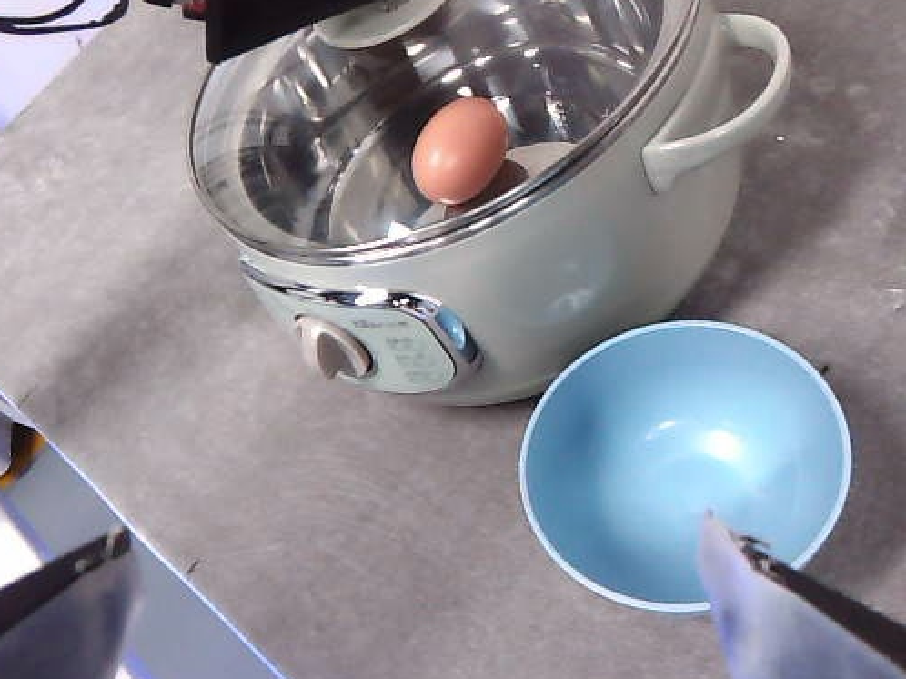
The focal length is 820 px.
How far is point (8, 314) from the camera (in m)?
0.64
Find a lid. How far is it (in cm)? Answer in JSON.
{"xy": [306, 126], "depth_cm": 45.3}
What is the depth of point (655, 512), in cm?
35.5
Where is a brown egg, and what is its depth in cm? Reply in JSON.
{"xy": [459, 150], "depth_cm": 40.1}
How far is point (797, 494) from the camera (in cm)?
31.9
